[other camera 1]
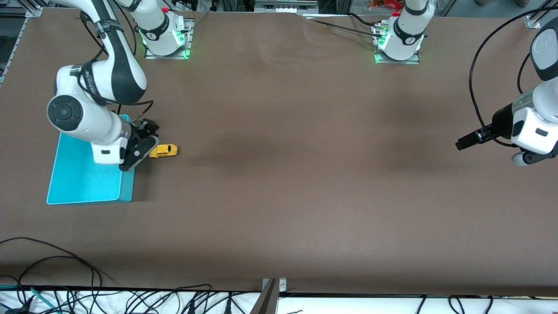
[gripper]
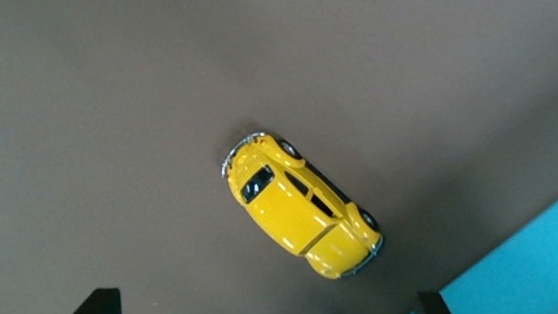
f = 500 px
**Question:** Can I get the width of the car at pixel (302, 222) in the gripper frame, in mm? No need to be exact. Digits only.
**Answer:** 52

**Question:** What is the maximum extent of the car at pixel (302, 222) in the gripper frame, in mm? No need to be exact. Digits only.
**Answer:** 115

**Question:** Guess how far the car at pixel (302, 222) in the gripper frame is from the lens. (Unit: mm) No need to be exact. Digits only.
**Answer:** 307

